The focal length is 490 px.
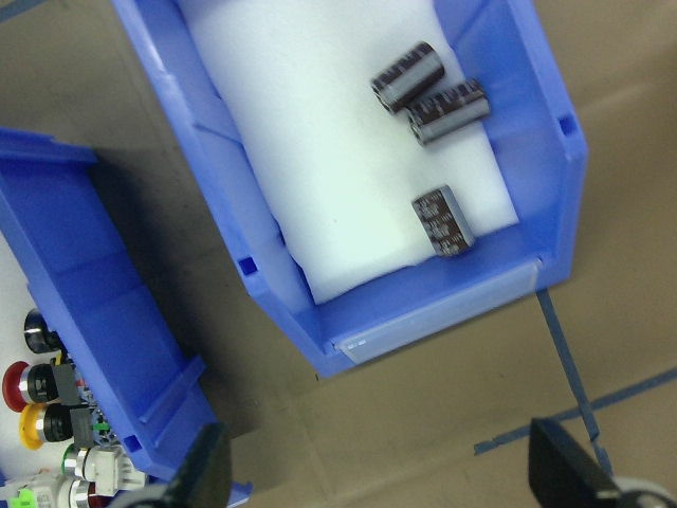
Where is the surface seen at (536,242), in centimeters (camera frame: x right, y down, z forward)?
(14.0, -0.7, 35.3)

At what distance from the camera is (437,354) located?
0.417m

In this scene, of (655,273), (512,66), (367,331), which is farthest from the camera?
(655,273)

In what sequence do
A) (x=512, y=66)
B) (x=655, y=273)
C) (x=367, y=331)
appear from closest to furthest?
(x=512, y=66), (x=367, y=331), (x=655, y=273)

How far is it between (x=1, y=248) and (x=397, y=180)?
312 millimetres

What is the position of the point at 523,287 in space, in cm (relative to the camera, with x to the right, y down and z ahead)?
(13.0, 2.5, 35.4)

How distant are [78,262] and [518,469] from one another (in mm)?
393

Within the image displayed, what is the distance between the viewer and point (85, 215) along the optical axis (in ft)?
1.177

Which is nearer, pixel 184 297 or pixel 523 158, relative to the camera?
pixel 523 158

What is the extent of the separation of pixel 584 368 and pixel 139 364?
35.6 centimetres

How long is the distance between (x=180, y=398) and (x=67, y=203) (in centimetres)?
16.0

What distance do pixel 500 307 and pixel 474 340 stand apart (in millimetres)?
36

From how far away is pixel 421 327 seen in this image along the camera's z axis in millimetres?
356

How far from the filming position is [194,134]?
0.865 ft

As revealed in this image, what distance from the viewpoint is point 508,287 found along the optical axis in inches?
13.71

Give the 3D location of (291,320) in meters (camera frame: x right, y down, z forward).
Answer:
(-0.032, 0.042, 0.303)

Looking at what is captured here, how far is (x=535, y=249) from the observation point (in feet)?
1.140

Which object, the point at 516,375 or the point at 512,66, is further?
the point at 516,375

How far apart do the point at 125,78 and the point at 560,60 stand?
13.48 inches

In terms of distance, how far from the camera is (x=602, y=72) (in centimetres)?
38.2

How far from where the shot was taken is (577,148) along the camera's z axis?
26.8cm

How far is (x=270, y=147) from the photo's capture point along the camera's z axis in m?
0.374

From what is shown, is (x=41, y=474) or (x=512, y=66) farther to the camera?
(x=41, y=474)
